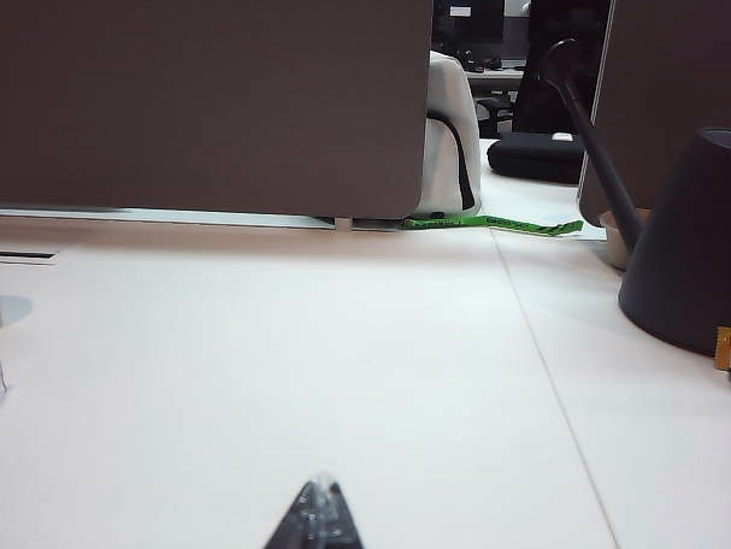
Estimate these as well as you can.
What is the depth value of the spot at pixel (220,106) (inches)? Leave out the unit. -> 26.1
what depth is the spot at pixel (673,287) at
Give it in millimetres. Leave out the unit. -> 471
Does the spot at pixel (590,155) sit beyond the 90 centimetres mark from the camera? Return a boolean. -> False
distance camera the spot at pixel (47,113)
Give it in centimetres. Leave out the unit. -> 68.1
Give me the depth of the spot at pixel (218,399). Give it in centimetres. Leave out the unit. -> 39.5
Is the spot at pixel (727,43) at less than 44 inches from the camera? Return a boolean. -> True
